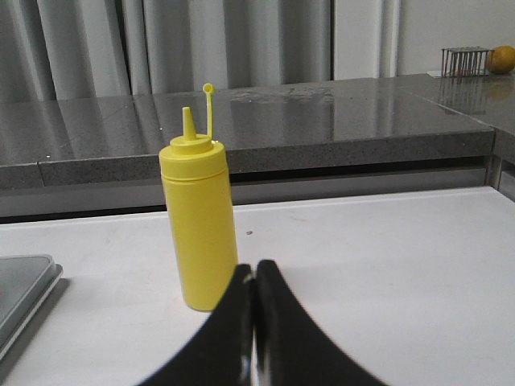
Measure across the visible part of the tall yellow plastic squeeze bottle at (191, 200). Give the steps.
Real size ~ 5.9 cm
Opposite edges: (167, 205), (231, 193)
Size in the image = sqrt((231 - 167)**2 + (205 - 193)**2) = 65 px
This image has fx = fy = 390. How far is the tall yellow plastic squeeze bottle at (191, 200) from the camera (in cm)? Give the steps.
Distance from the camera = focal length * real size / size in the image = 390 * 5.9 / 65 = 35.4 cm
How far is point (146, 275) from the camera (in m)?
0.456
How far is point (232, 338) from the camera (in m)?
0.076
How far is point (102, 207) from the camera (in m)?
0.617
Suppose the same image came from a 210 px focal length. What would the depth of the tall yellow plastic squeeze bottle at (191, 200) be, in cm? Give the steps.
Distance from the camera = focal length * real size / size in the image = 210 * 5.9 / 65 = 19.1 cm
